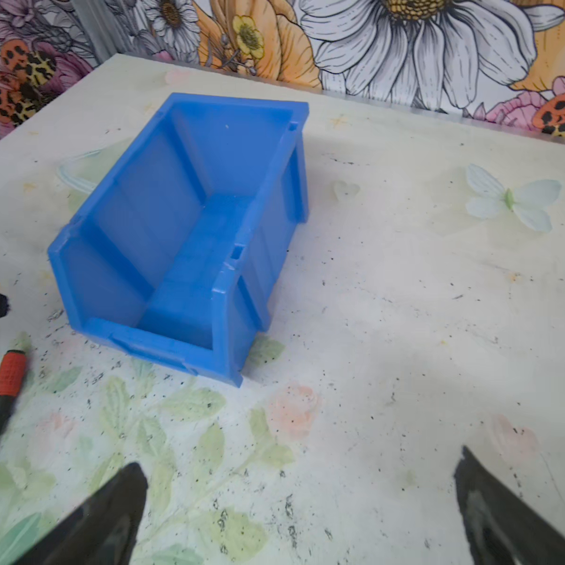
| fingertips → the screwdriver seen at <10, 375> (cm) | 35.2 |
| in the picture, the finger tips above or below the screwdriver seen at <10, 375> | below |
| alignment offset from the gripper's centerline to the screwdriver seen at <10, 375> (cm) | 28.0 left; 11.3 down |
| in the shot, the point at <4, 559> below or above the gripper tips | below |
